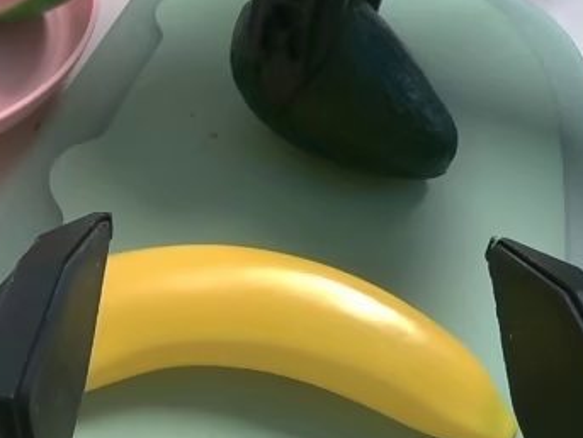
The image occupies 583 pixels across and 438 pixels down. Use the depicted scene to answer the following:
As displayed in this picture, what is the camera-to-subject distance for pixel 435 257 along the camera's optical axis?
254 millimetres

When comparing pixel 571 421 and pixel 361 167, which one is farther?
pixel 361 167

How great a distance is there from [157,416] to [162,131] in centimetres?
11.3

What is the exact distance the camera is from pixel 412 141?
0.827 feet

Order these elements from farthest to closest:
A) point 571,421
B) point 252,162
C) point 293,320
point 252,162 → point 293,320 → point 571,421

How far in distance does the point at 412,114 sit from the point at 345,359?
98mm

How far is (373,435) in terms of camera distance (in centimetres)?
20.5

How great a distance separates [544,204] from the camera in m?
0.284

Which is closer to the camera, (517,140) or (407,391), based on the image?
(407,391)

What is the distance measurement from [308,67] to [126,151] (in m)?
0.076

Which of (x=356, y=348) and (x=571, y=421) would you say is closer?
(x=571, y=421)

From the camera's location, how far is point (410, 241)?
0.839 ft

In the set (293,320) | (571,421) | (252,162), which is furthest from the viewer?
(252,162)

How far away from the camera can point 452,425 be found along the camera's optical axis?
198mm

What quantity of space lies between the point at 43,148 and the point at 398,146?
5.17 inches

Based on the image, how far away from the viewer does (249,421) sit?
0.200m

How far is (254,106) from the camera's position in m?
0.247

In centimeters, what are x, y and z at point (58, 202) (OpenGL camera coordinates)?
(-8.1, 0.6, -22.9)

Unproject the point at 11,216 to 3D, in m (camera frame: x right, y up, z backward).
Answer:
(-0.096, 0.001, -0.222)

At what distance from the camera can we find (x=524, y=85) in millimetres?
327

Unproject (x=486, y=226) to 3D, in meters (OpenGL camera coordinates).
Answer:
(0.076, -0.003, -0.269)

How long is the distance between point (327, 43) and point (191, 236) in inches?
3.18

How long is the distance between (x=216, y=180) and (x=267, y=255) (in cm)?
6.1
